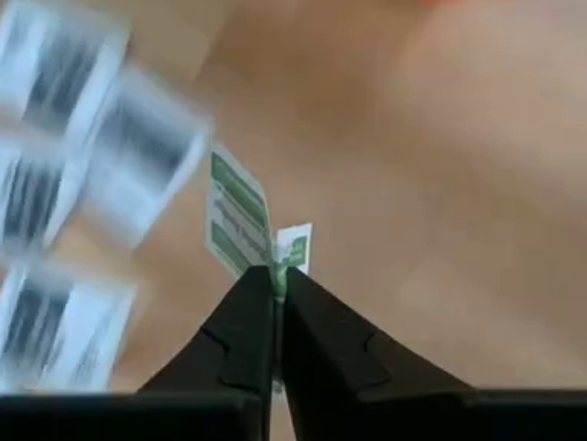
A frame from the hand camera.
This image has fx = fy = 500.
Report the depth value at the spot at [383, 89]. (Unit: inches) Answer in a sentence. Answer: The spot at [383, 89] sits 8.5 inches from the camera.
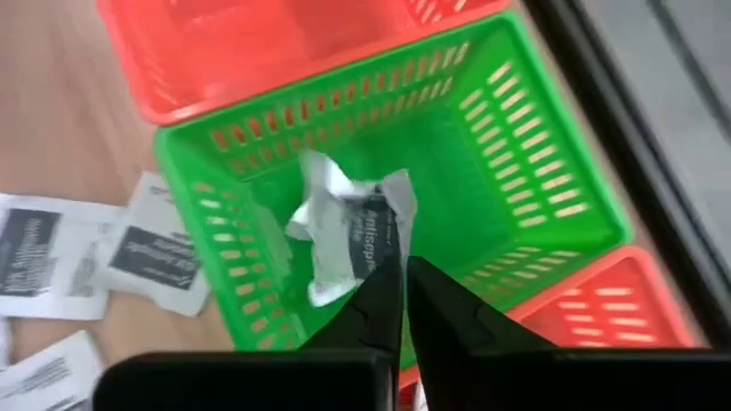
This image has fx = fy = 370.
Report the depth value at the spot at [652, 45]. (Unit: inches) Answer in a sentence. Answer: The spot at [652, 45] sits 9.3 inches from the camera.
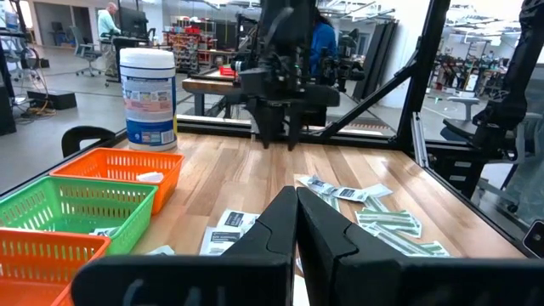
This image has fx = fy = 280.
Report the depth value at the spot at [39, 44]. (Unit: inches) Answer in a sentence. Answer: The spot at [39, 44] sits 175.2 inches from the camera.
